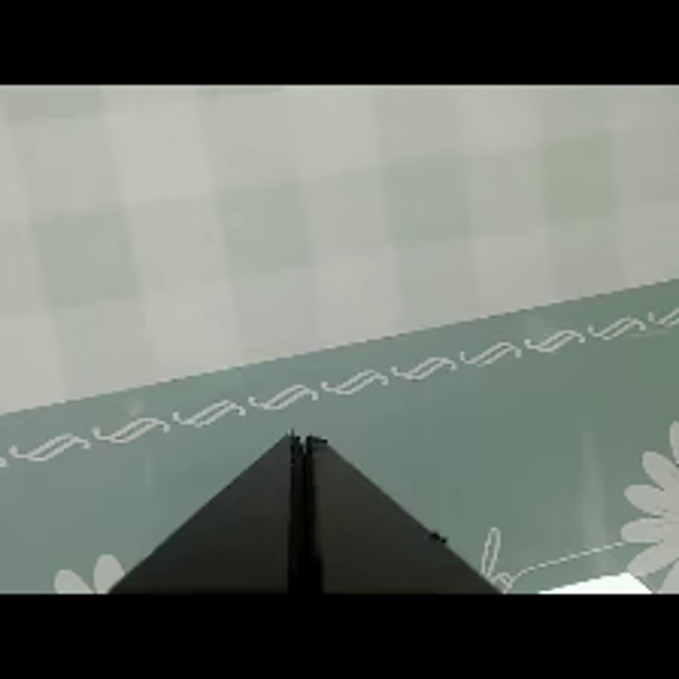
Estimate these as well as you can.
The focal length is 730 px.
Depth of the spot at column 310, row 271 from the viewer?
A) 1431 mm
B) 335 mm
C) 162 mm
D) 693 mm
B) 335 mm

Estimate the distance between the camera and the spot at column 625, row 386.
A) 953 mm
B) 599 mm
C) 376 mm
C) 376 mm

From the camera's viewpoint, is the spot at column 234, row 104 closer in than the spot at column 671, row 419?
A) Yes
B) No
A) Yes

